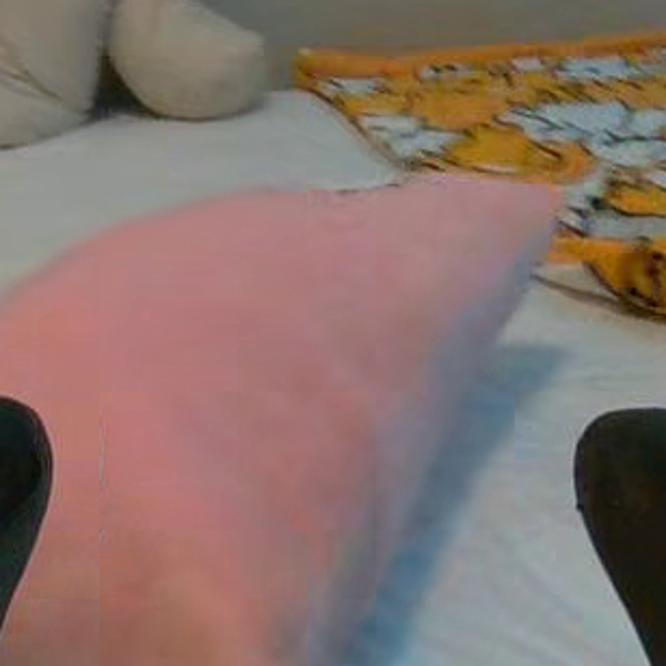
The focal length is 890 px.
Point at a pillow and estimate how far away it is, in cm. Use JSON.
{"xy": [245, 368], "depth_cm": 30.2}
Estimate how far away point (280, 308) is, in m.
0.33
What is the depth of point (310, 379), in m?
0.31
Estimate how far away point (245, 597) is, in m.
0.23
